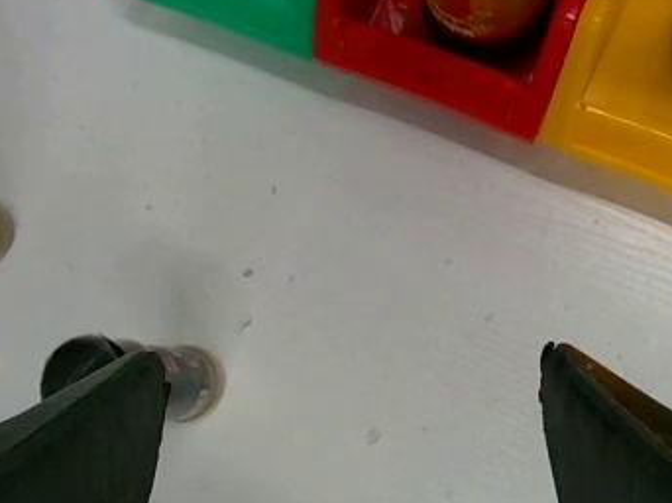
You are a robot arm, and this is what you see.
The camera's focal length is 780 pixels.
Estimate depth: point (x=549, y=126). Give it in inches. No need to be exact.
Roughly 14 inches from the viewpoint.
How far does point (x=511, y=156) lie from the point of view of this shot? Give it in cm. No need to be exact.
It's roughly 39 centimetres from the lens.
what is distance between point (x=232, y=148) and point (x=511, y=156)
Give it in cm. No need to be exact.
~15 centimetres
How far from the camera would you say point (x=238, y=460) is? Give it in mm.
403 millimetres.
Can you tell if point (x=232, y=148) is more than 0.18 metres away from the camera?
yes
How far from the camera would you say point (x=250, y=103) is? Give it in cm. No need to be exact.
The depth is 43 centimetres.
